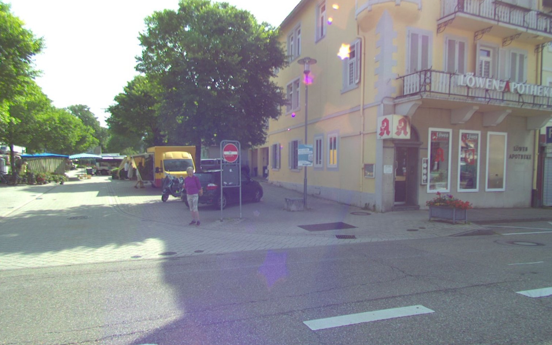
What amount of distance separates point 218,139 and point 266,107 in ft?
9.10

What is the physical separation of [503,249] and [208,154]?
104 ft

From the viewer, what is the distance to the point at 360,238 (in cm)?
971

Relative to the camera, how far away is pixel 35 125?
1136 inches

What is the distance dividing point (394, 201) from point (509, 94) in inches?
233

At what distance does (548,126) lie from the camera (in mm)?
17456

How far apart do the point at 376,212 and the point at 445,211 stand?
9.62 ft

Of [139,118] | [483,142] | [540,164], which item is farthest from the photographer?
[139,118]

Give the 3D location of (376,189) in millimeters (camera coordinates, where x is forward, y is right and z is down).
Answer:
(13762, 3764, 639)

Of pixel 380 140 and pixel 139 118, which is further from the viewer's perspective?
pixel 139 118

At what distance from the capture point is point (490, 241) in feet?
30.6

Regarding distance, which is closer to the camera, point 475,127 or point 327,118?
point 475,127

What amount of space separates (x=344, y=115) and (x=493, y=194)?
23.8 ft

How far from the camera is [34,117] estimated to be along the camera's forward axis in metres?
27.9

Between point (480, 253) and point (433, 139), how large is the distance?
7762 millimetres

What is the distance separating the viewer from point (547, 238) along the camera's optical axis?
976 centimetres

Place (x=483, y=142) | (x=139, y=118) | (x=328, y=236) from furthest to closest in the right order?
(x=139, y=118), (x=483, y=142), (x=328, y=236)

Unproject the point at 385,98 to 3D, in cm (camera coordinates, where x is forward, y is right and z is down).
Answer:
(1355, 400, -263)

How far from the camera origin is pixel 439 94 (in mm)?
12752

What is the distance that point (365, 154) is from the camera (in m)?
14.5

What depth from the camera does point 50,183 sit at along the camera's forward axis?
1294 inches

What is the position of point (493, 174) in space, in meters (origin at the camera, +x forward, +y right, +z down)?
(16.00, 9.40, 0.07)

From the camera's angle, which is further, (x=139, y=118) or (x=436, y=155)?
(x=139, y=118)
